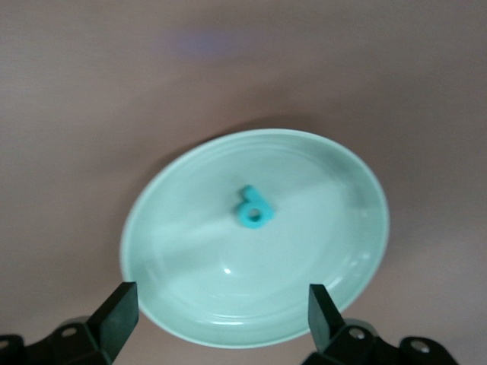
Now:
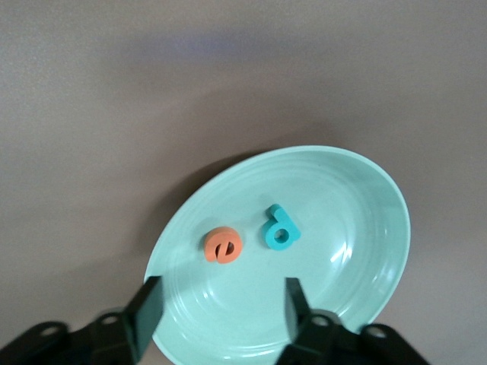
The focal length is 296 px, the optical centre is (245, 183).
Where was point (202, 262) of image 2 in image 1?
[180, 238]
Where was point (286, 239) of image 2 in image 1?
[260, 219]
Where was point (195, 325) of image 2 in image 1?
[178, 295]
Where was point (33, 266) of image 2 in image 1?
[32, 236]
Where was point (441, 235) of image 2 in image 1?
[435, 219]
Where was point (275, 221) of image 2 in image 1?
[248, 201]
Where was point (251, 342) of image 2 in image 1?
[234, 313]
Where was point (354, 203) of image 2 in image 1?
[330, 185]
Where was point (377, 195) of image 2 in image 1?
[352, 178]
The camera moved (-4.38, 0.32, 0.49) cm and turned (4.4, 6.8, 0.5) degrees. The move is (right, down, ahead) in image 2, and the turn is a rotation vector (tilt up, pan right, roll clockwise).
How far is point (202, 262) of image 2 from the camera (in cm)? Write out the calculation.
In image 1: (180, 238)
Lens distortion: small
Corrected for the turn = (180, 238) rotated by (-4.4, -6.8, -0.5) degrees = (141, 265)
Parallax in x = 141 - 202 = -61 px
Pixels from centre = 141 - 245 = -104 px
Depth = (focal length * move right - pixels from centre * move ahead) / parallax = (296 * (-4.38) - (-104) * 0.49) / (-61) = (-1296.48 - (-50.96)) / (-61) = -1245.52 / (-61) = 20.4 cm
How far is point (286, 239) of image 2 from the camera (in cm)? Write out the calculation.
In image 1: (260, 219)
Lens distortion: small
Corrected for the turn = (260, 219) rotated by (-4.4, -6.8, -0.5) degrees = (225, 242)
Parallax in x = 225 - 286 = -61 px
Pixels from centre = 225 - 245 = -20 px
Depth = (focal length * move right - pixels from centre * move ahead) / parallax = (296 * (-4.38) - (-20) * 0.49) / (-61) = (-1296.48 - (-9.8)) / (-61) = -1286.68 / (-61) = 21.1 cm
